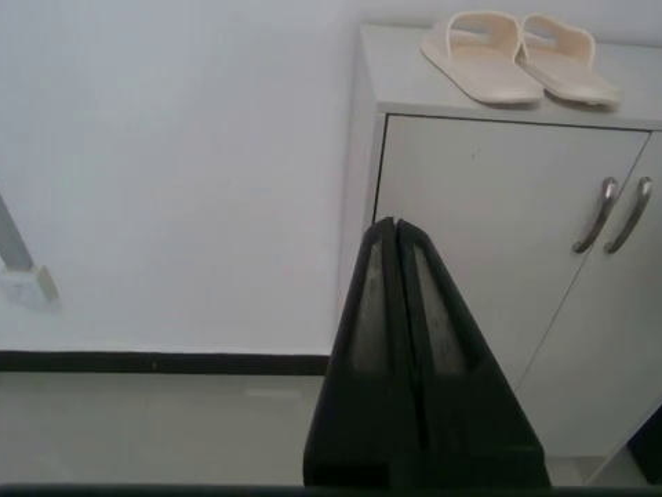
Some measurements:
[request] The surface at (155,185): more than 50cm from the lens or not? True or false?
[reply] true
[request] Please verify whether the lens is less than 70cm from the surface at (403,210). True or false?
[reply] true
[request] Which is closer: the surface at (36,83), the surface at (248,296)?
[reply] the surface at (36,83)
